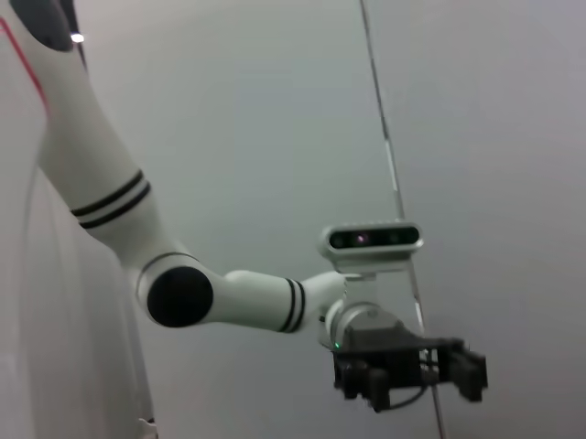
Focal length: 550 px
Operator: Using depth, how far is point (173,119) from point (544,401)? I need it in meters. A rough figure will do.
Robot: 0.61 m or so.
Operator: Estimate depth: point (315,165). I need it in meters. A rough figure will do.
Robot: About 0.73 m.
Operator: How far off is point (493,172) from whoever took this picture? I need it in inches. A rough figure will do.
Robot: I'd say 29 in.
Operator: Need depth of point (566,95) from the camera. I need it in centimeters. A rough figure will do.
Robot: Roughly 74 cm.
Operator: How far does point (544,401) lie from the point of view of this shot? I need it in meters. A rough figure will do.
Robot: About 0.74 m.
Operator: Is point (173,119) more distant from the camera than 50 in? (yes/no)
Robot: No.
